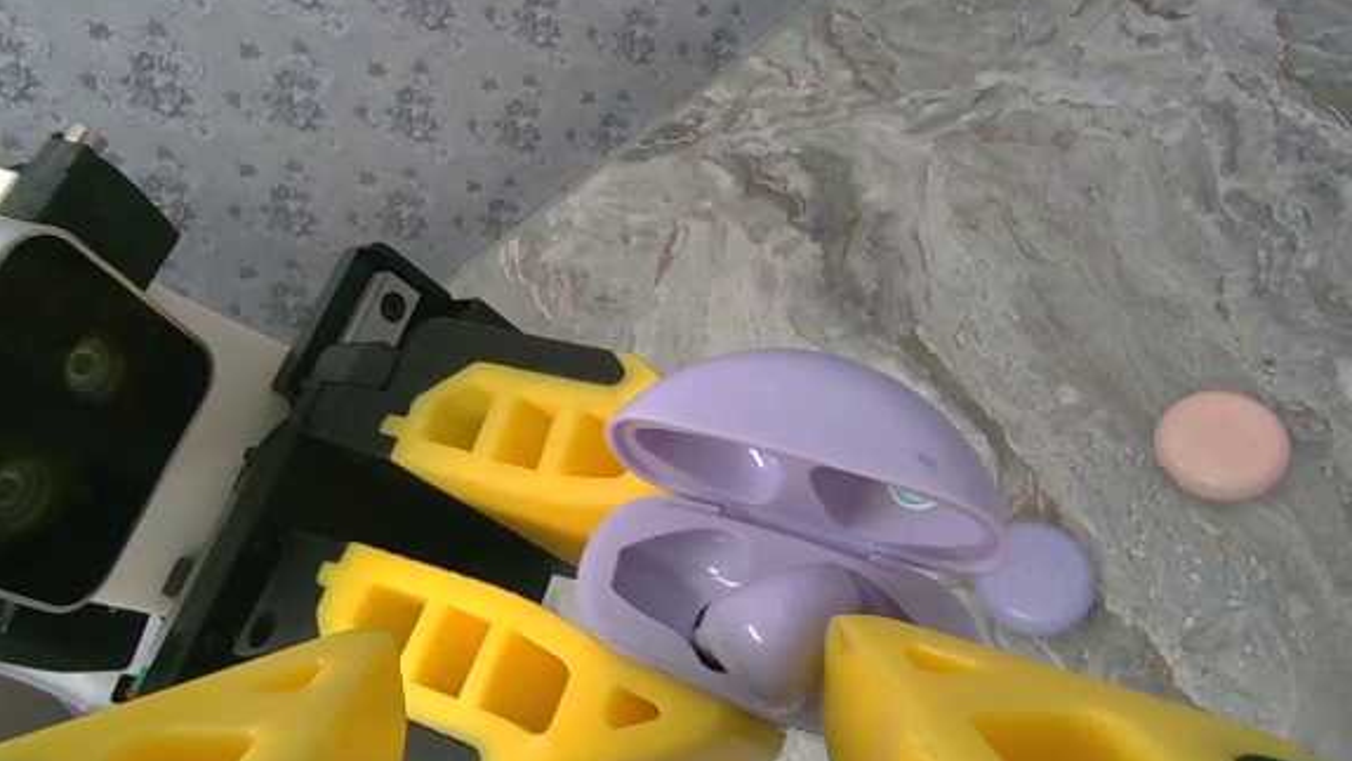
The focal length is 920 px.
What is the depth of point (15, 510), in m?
0.125
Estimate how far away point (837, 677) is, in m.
0.088
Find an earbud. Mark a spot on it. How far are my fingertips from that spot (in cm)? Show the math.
Where the fingertips would meet: at (612, 664), depth ≈ 9.4 cm
Earbud: at (764, 632), depth ≈ 9.8 cm
Ahead = object depth - fingertip depth = 9.8 - 9.4 = 0.4 cm
Right of the fingertips ≈ 1.6 cm
Down from the fingertips ≈ -0.2 cm
Straight-line distance = √(ahead² + right² + down²) = √(0.4² + 1.6² + (-0.2)²) = 1.7 cm
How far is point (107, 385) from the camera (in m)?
0.136
